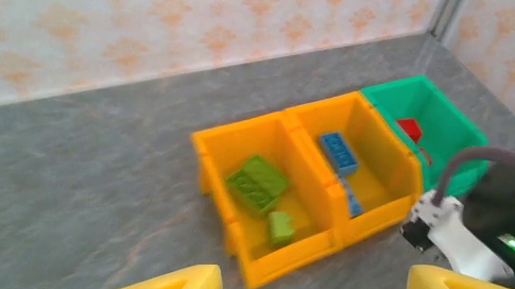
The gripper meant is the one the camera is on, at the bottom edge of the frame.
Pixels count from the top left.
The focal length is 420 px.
Should the hand be moved left or right to match up with the green brick @ [281, 230]?
Answer: Left.
How far does the arm still need to advance before the fingertips are even with the green brick @ [281, 230] in inches?
Answer: Roughly 12.0 inches.
